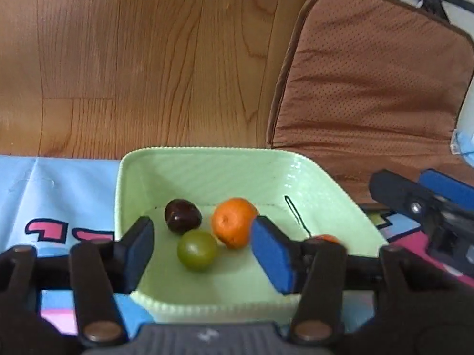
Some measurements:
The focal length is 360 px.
Query: Would a person carrying the brown seat cushion at x=370, y=81 over to the green fruit at x=197, y=250 have to move it toward the right or the left side of the photo?
(1) right (2) left
Result: 2
Query: Does the green fruit at x=197, y=250 measure less than 0.05 metres in width?
(1) No (2) Yes
Result: 2
Query: With the dark plum as the goal, is the required motion of the light green tray at x=318, y=177 to the left or to the right in the image?
(1) left (2) right
Result: 1
Query: Is the brown seat cushion at x=370, y=81 a place that the green fruit at x=197, y=250 reaches by moving closer to the camera or farther from the camera?
(1) farther (2) closer
Result: 1
